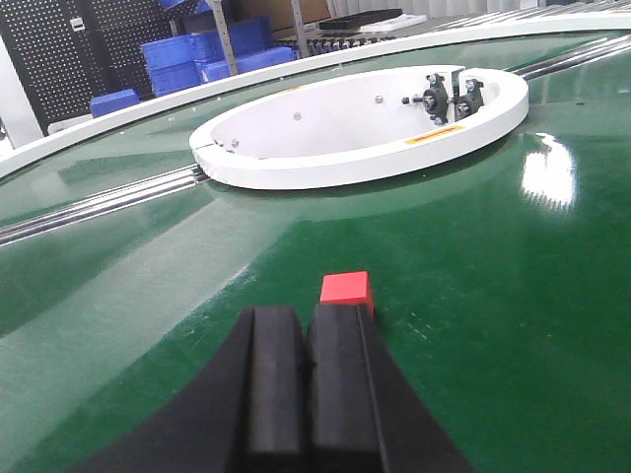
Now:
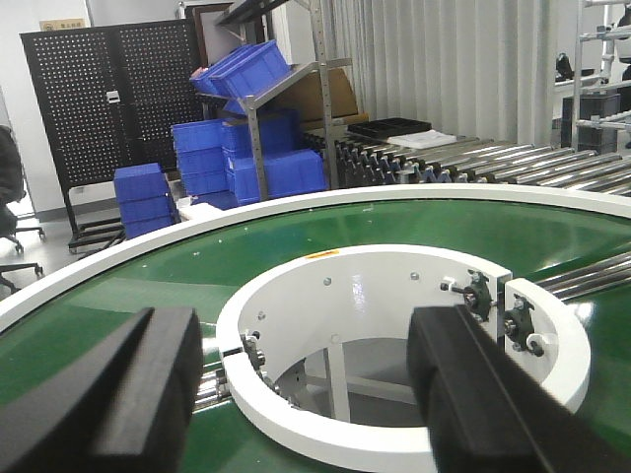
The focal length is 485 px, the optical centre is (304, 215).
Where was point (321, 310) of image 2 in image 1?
[294, 145]
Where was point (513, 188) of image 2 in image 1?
[475, 28]
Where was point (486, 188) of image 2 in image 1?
[449, 33]
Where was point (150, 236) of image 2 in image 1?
[125, 111]
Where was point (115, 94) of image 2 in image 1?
[79, 21]
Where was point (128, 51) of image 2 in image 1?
out of view
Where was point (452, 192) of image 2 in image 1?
[416, 42]
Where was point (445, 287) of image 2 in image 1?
[406, 100]
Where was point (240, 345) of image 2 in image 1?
[212, 143]
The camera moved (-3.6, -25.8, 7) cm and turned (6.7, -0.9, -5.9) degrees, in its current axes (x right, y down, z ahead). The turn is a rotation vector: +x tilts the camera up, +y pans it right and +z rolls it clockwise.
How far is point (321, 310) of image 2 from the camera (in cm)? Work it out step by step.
Match in image 1: (294, 145)
Lens distortion: small
With the camera's turn undone = (294, 145) rotated by (-6.7, 0.9, 5.9) degrees = (306, 202)
Parallax in y = 202 - 310 = -108 px
Pixels from centre = 202 - 215 = -13 px
Depth = (focal length × move down - pixels from centre × move ahead) / parallax = (485 × (-25.8) - (-13) × 7) / (-108) = (-12513 - (-91)) / (-108) = -12422 / (-108) = 115.0 cm
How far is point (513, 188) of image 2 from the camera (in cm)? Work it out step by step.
Match in image 1: (475, 28)
Lens distortion: small
With the camera's turn undone = (475, 28) rotated by (-6.7, 0.9, 5.9) degrees = (492, 108)
Parallax in y = 108 - 188 = -80 px
Pixels from centre = 108 - 215 = -107 px
Depth = (focal length × move down - pixels from centre × move ahead) / parallax = (485 × (-25.8) - (-107) × 7) / (-80) = (-12513 - (-749)) / (-80) = -11764 / (-80) = 147.1 cm
